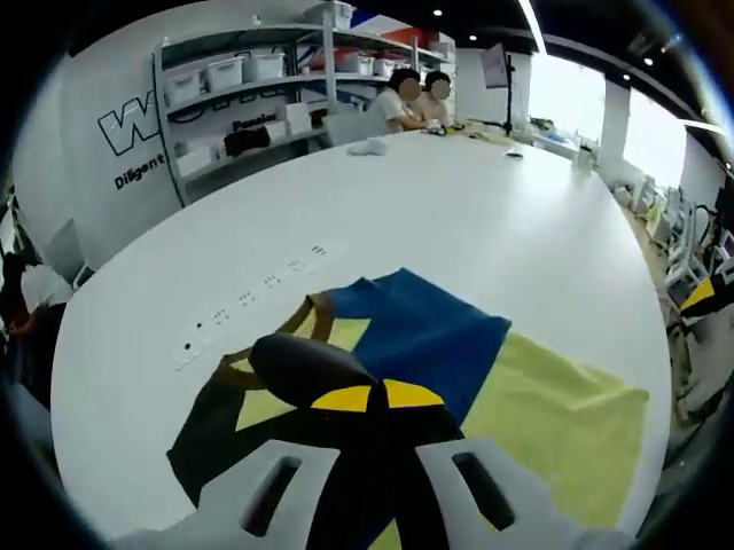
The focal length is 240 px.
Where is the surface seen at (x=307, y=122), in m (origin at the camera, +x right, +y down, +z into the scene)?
(-0.592, -1.407, 1.861)

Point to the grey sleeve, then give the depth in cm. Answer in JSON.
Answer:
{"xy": [208, 434], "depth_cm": 14.4}

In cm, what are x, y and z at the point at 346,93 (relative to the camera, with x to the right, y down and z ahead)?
(-32.4, -230.5, 244.6)

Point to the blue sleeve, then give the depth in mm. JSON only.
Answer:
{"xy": [420, 332], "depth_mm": 227}

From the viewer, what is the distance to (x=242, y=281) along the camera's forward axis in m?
0.306

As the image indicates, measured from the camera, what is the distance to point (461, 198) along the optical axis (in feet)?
1.562

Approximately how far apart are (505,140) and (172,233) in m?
1.611

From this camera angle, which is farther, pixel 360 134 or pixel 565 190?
pixel 360 134

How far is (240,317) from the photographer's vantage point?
0.256 m

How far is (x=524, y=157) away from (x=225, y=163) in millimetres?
1886

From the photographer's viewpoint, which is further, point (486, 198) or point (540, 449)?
point (486, 198)

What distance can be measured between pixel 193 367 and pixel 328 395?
21.8cm

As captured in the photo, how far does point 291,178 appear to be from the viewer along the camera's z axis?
640 millimetres

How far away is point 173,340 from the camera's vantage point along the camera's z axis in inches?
8.85

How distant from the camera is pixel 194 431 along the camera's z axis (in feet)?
0.471

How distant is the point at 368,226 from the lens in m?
0.394

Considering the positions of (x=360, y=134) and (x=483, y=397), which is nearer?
(x=483, y=397)

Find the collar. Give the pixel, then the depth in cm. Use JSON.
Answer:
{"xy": [312, 315], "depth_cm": 25.0}

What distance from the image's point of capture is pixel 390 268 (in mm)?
311

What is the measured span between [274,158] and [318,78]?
0.954 m
